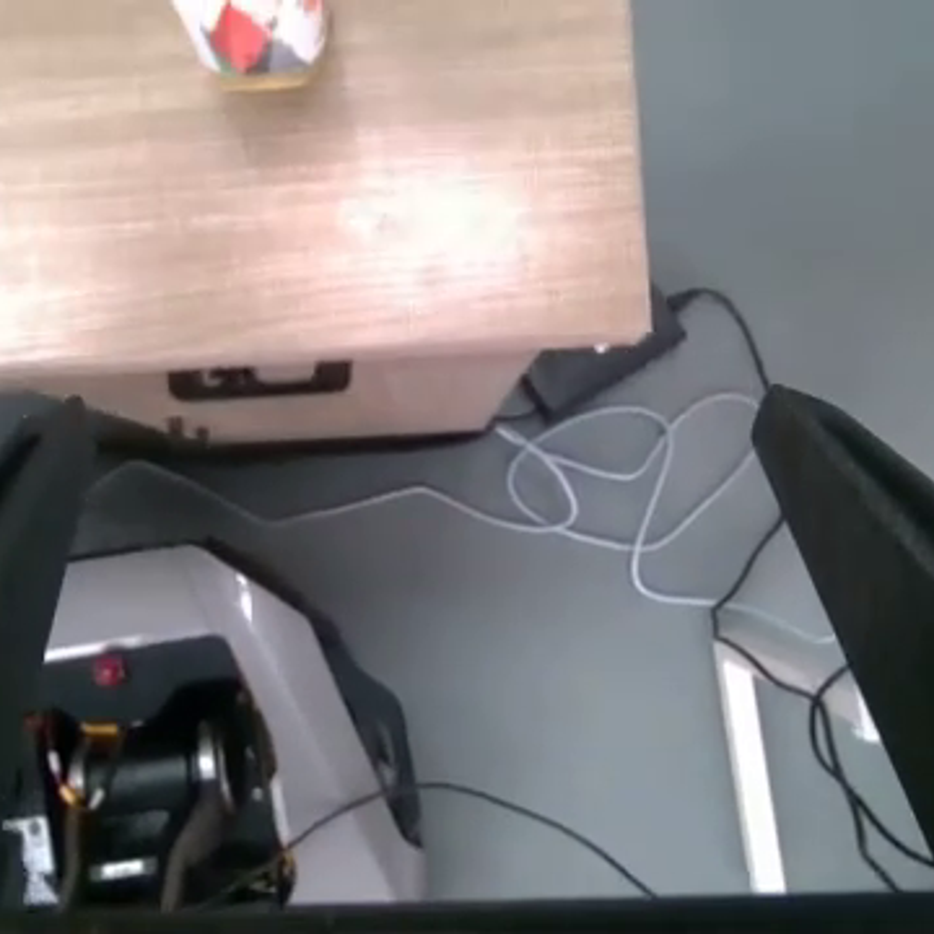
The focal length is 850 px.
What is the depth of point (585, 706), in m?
1.104
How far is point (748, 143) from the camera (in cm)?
112.7
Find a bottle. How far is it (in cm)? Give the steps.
Position in the image: (255, 53)
Edge pixels: (195, 45), (325, 45)
Apparent size = 325 - 195 = 130 px
Physical size: about 5.8 cm
Distance = focal length * physical size / apparent size = 850 * 5.8 / 130 = 37.9 cm
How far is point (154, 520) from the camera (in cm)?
115.8
